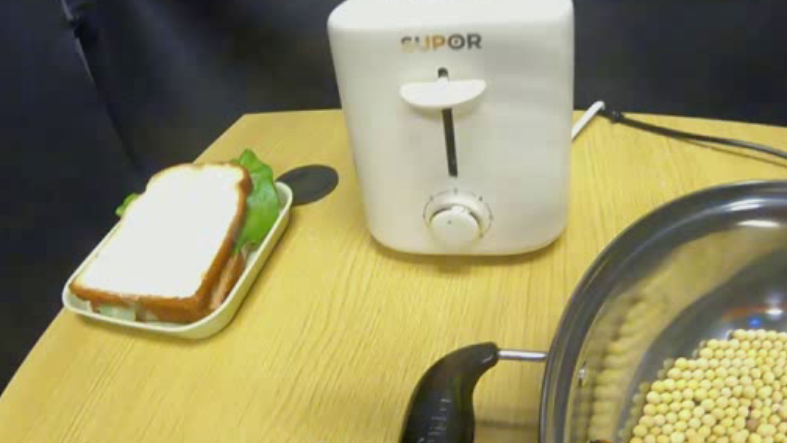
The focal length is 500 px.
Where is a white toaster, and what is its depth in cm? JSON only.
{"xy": [453, 35], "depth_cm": 18.9}
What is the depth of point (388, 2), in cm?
20.4
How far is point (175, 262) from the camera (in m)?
0.24
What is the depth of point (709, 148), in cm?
37.3
